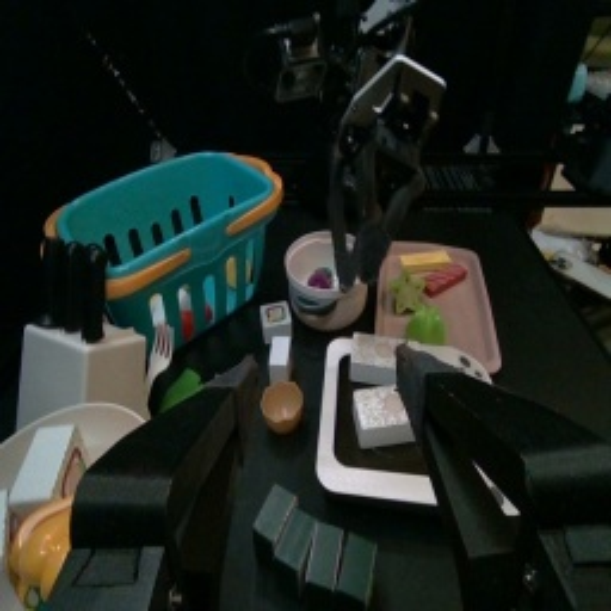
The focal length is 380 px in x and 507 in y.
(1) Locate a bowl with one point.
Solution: (318, 266)
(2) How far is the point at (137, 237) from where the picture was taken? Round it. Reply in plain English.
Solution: The camera is 51 cm from the point at (137, 237).
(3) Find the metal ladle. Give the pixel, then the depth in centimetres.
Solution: I don't see any metal ladle in this image.
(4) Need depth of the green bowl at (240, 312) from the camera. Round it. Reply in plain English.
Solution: I'd need a view that shows the green bowl, and this one doesn't.
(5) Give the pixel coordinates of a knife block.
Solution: (56, 361)
